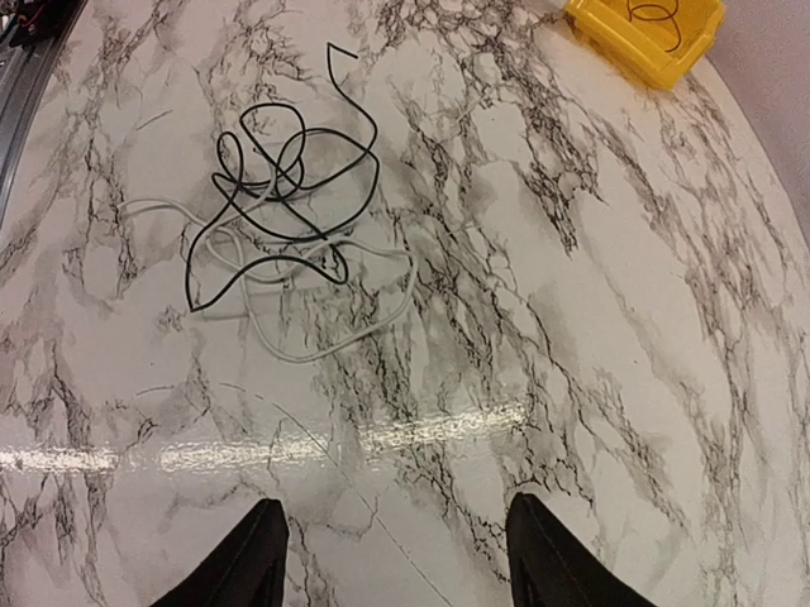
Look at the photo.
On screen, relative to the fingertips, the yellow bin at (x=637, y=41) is higher.
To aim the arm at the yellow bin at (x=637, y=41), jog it 213 millimeters right and 163 millimeters up.
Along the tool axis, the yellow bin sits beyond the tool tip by 302 millimeters.
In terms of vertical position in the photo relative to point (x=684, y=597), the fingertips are further up.
